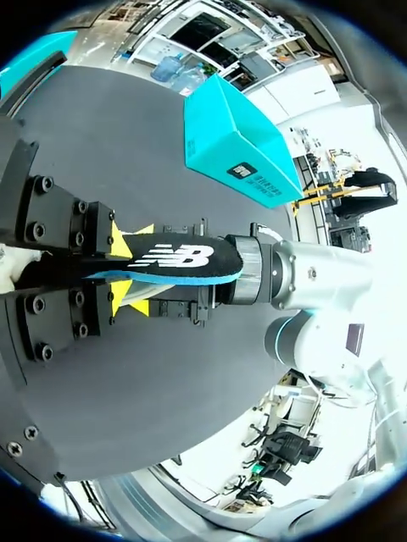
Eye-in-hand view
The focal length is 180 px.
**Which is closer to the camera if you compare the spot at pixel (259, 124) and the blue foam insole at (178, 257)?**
the blue foam insole at (178, 257)

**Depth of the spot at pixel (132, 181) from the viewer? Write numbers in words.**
two hundred fifty-nine millimetres

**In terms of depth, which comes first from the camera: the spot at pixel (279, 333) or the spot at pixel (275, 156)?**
the spot at pixel (279, 333)

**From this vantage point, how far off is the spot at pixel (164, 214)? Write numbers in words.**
two hundred ninety-seven millimetres

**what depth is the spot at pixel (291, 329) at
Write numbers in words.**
two hundred fifty-one millimetres

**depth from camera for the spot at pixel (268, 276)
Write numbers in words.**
one hundred ninety-one millimetres

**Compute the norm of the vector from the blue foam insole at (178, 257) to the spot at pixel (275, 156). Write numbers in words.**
six hundred fifty-three millimetres

